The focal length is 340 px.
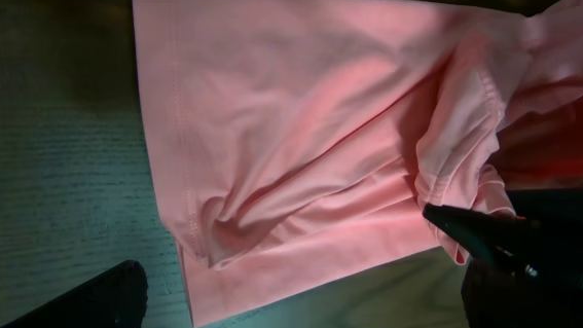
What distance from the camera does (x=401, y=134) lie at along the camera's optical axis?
21.1 centimetres

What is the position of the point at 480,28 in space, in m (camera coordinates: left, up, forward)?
(-0.125, 0.090, 0.214)

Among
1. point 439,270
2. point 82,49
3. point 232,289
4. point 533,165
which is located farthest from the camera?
point 439,270

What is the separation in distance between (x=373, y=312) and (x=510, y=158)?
0.167m

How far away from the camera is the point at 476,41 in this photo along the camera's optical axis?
0.199m

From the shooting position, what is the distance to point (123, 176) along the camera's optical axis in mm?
178

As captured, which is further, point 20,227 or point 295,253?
point 295,253

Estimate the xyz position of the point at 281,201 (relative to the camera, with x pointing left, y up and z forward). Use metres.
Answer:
(0.006, -0.021, 0.195)

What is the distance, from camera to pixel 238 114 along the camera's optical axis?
0.170 meters

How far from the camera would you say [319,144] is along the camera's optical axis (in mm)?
193

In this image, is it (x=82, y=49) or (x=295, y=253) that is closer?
(x=82, y=49)

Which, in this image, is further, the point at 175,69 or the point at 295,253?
the point at 295,253

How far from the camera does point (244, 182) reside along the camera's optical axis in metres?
0.184

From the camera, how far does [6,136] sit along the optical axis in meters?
0.154

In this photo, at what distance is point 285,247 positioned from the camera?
0.221m

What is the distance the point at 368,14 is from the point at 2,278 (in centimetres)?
24.1

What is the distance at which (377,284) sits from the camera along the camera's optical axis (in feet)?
0.910

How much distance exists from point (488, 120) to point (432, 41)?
0.066m

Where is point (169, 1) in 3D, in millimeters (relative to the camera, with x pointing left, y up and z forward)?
(55, 74, 151)

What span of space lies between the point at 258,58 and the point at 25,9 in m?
0.101

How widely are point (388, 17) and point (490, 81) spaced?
0.226 feet

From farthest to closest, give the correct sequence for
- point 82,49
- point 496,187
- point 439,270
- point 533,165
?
point 439,270 > point 533,165 > point 496,187 > point 82,49

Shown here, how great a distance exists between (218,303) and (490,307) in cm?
16.4
